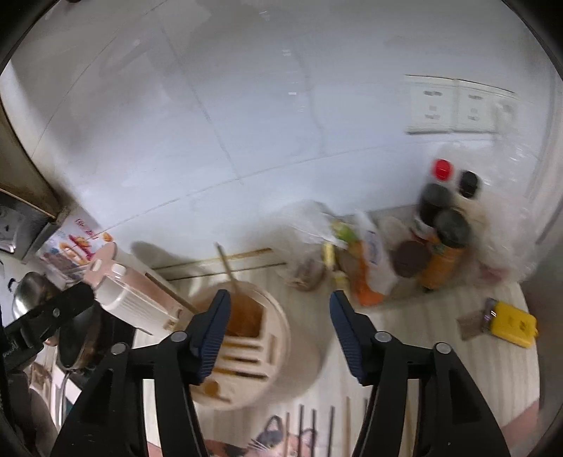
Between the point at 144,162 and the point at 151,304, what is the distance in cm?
30.2

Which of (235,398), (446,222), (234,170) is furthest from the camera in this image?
(234,170)

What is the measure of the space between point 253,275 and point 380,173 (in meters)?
0.36

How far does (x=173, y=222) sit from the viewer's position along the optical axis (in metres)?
0.41

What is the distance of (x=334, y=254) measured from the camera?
31.3 cm

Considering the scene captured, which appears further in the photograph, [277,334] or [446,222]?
[446,222]

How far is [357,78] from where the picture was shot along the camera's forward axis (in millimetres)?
207

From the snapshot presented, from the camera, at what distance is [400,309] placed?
361 millimetres

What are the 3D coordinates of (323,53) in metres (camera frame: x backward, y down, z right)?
(-0.184, -0.219, 0.049)

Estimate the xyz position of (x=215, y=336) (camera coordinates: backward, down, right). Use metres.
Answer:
(-0.088, 0.045, -0.030)

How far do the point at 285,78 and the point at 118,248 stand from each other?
1.448ft

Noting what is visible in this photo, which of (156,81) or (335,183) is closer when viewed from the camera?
(156,81)

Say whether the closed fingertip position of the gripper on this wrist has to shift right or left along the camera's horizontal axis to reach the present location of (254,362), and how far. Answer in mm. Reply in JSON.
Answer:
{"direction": "left", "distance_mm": 28}

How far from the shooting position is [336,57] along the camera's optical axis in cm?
18.8

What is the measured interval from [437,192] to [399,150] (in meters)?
0.09

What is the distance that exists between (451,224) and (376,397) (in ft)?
0.97

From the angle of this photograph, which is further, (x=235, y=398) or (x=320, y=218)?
(x=320, y=218)

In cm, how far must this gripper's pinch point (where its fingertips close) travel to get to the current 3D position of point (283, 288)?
35.1

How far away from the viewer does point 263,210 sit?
0.39m

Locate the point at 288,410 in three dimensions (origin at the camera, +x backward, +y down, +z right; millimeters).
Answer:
(-300, 312, 11)

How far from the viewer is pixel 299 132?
27.4 cm

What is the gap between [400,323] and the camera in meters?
0.34

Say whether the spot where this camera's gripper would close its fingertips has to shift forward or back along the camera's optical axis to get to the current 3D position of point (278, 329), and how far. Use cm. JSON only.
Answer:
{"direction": "forward", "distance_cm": 7.3}

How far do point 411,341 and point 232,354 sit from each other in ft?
1.05

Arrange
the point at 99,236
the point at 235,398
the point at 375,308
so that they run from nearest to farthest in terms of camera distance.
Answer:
the point at 235,398
the point at 375,308
the point at 99,236

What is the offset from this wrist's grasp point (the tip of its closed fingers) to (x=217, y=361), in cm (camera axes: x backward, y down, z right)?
(-6.4, 9.3, -6.8)

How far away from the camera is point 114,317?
0.48m
